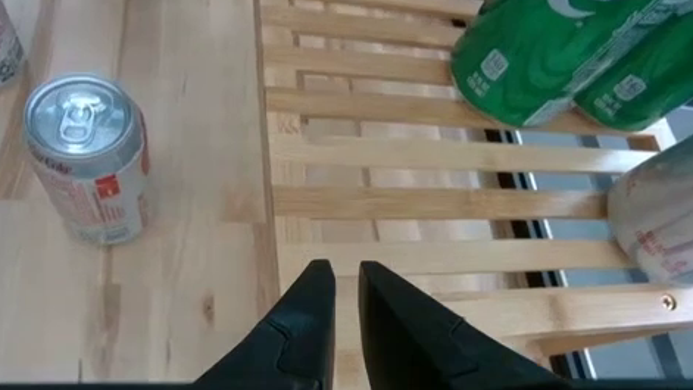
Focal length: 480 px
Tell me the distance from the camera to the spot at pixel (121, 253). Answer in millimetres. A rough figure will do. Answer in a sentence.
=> It's 334 millimeters away.
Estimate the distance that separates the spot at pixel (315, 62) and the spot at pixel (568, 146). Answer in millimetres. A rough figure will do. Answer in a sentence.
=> It's about 147 millimeters.
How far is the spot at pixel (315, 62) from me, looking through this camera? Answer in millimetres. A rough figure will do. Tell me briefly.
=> Somewhere near 246 millimeters.
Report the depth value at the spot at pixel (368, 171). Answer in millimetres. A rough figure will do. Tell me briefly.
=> Around 229 millimeters.
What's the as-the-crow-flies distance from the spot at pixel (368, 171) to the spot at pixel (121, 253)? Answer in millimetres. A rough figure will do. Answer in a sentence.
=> My estimate is 209 millimeters.
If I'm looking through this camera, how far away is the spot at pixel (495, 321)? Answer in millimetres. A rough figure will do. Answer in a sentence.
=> It's about 213 millimeters away.
